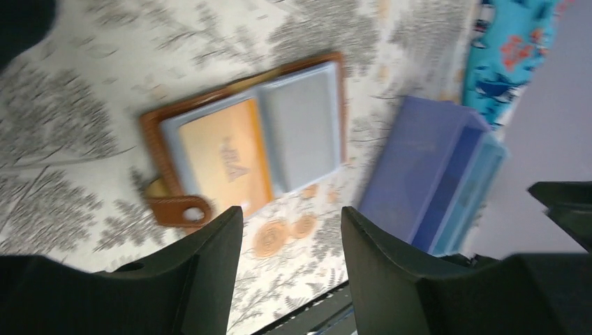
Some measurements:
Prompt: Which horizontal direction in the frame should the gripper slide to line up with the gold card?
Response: left

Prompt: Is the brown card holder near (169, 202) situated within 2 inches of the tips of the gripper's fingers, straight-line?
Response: no

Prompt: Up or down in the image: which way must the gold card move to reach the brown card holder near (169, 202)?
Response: down

